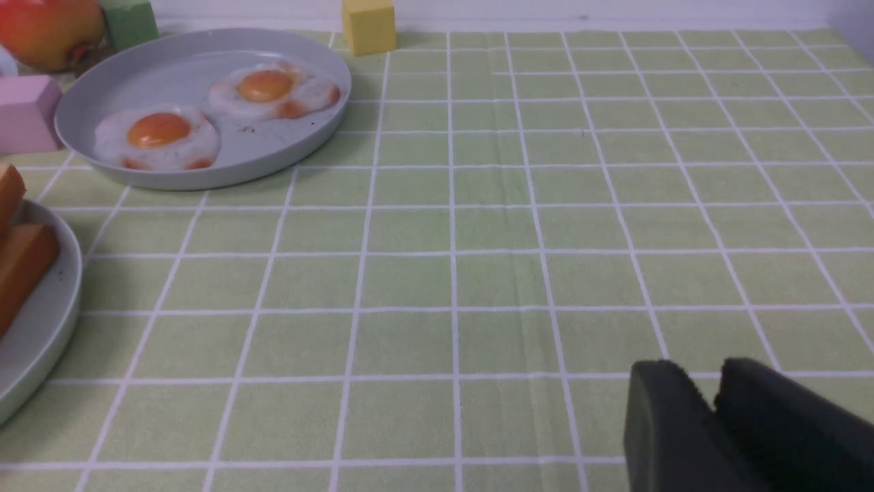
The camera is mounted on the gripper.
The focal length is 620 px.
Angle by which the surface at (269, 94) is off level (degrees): 7
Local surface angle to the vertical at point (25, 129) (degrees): 0
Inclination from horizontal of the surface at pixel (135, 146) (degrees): 4
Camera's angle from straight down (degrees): 47
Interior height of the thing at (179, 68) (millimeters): 17
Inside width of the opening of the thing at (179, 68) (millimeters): 178
